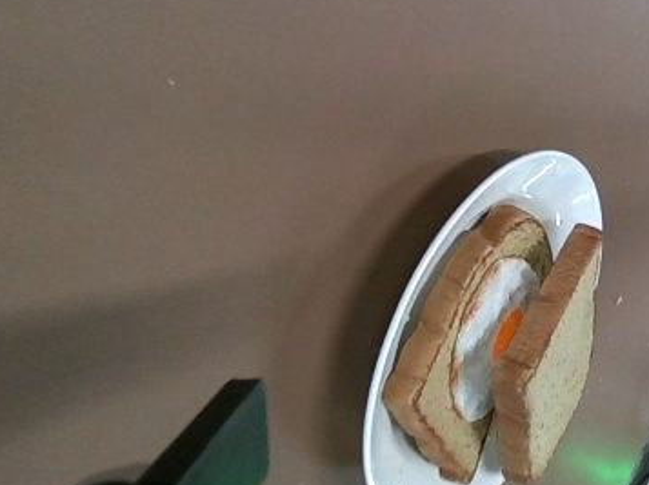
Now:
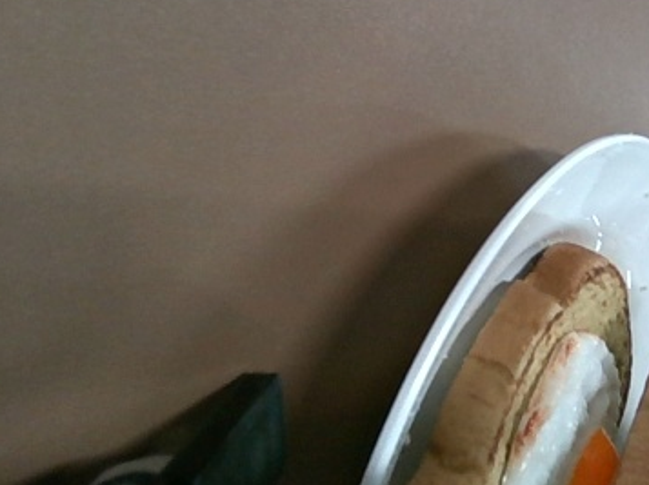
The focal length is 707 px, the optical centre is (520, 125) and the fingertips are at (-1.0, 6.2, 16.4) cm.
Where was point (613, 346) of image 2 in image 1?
[536, 258]
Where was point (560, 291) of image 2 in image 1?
[494, 238]
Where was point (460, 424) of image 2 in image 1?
[436, 309]
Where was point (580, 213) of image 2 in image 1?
[515, 188]
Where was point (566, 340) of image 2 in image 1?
[496, 264]
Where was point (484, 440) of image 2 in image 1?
[447, 318]
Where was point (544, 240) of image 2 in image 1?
[491, 205]
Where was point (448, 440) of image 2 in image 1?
[430, 317]
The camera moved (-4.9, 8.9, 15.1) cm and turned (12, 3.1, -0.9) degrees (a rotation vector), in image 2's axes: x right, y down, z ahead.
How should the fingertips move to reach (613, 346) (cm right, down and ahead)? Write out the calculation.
Same point in image 1: (536, 258)
Lens distortion: small
Corrected for the turn = (536, 258) rotated by (-12, -3.1, 0.9) degrees = (494, 420)
Disparity in x = 494 - 613 = -119 px
Pixels from centre = 494 - 520 = -26 px
Depth = (focal length · move right - pixels from centre · move ahead) / disparity = (707 · (-4.9) - (-26) · 15.1) / (-119) = (-3464.3 - (-392.6)) / (-119) = -3071.7 / (-119) = 25.8 cm
Right of the camera = (x - centre x) · depth / focal length = (613 - 520) · 25.8 / 707 = 3.4 cm
Down from the camera = (y - centre y) · depth / focal length = (346 - 125) · 25.8 / 707 = 8.1 cm
Offset = (right, down, depth) - fingertips = (3.4, 8.1, 25.8) - (-1.0, 6.2, 16.4) = (4.4, 1.9, 9.4) cm
Would the fingertips close on that exact spot? no
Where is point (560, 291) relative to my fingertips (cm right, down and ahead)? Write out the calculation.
Same point in image 1: (494, 238)
Lens distortion: small
Corrected for the turn = (494, 238) rotated by (-12, -3.1, 0.9) degrees = (450, 398)
Disparity in x = 450 - 560 = -110 px
Pixels from centre = 450 - 520 = -70 px
Depth = (focal length · move right - pixels from centre · move ahead) / disparity = (707 · (-4.9) - (-70) · 15.1) / (-110) = (-3464.3 - (-1057)) / (-110) = -2407.3 / (-110) = 21.9 cm
Right of the camera = (x - centre x) · depth / focal length = (560 - 520) · 21.9 / 707 = 1.2 cm
Down from the camera = (y - centre y) · depth / focal length = (291 - 125) · 21.9 / 707 = 5.1 cm
Offset = (right, down, depth) - fingertips = (1.2, 5.1, 21.9) - (-1.0, 6.2, 16.4) = (2.2, -1.1, 5.5) cm
Would the fingertips close on that exact spot? no
